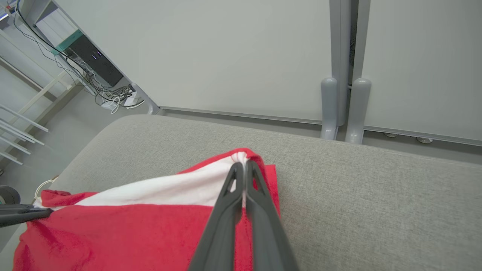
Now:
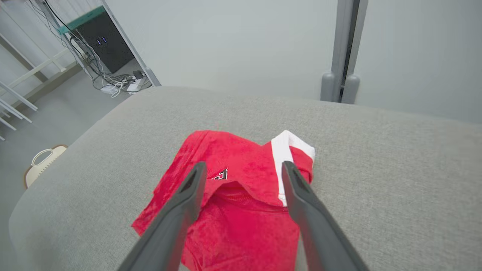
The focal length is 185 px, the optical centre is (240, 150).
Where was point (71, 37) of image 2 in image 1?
[66, 57]
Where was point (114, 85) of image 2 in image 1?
[112, 100]
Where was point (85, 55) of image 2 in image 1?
[84, 72]
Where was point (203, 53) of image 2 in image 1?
[183, 63]
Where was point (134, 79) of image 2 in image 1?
[130, 93]
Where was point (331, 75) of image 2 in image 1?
[332, 79]
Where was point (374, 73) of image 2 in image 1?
[391, 72]
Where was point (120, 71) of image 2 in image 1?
[118, 84]
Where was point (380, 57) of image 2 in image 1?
[398, 50]
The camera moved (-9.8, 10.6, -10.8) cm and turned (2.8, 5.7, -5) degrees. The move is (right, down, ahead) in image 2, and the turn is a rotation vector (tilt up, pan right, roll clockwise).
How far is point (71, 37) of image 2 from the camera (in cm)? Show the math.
Same point in image 1: (66, 57)
Lens distortion: too large to triangulate
Depth: about 140.1 cm
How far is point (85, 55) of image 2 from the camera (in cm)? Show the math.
Same point in image 1: (84, 72)
Lens distortion: too large to triangulate
Depth: about 156.9 cm
